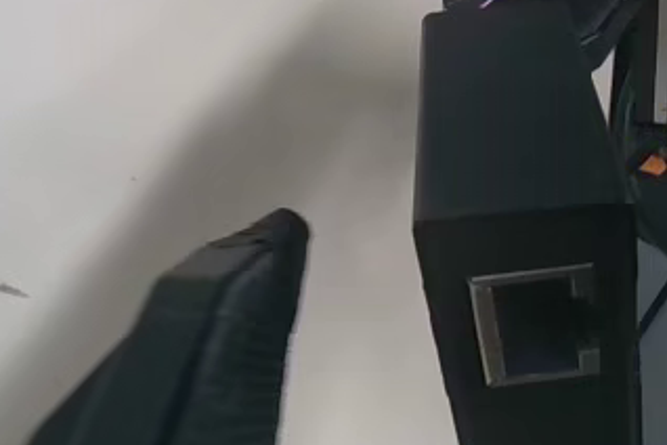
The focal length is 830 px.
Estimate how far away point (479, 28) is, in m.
0.10
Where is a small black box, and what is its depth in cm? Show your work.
Position in the image: (525, 217)
Endpoints: (428, 304), (635, 281)
Size in pixels = sqrt((635 - 428)**2 + (304 - 281)**2) = 208 px
Physical size ~ 2.0 cm
Distance = focal length * physical size / size in pixels = 830 * 2.0 / 208 = 8.0 cm
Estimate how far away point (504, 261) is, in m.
0.08
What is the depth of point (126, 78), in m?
0.29
